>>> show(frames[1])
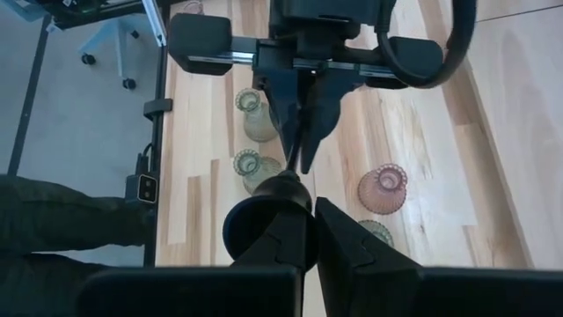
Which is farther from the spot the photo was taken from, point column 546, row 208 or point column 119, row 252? point column 119, row 252
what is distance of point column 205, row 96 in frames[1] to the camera 21.5 in
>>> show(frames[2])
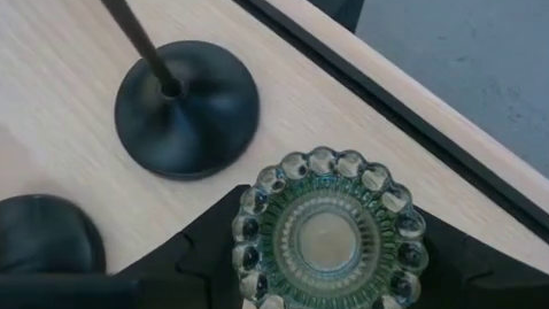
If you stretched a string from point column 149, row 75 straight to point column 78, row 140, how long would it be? 1.9 in
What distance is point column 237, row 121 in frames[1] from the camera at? 20.3 in
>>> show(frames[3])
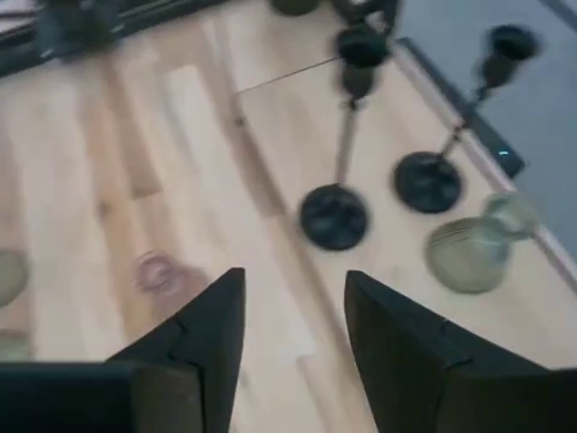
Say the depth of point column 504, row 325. 13.5 in
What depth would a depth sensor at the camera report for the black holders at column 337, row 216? 14.8 in
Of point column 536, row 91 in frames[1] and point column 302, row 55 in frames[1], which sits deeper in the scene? point column 536, row 91 in frames[1]
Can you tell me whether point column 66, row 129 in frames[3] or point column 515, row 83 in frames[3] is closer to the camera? point column 66, row 129 in frames[3]
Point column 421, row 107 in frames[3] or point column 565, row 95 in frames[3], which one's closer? point column 421, row 107 in frames[3]
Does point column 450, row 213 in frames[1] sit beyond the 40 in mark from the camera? nope
